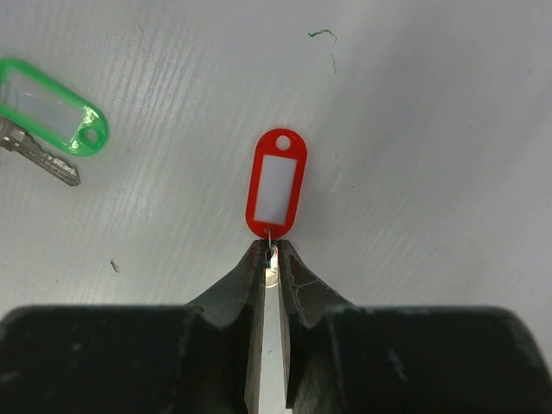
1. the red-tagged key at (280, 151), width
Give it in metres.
0.022 metres
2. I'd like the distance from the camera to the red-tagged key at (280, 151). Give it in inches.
5.6 inches
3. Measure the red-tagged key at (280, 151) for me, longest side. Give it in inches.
1.9 inches
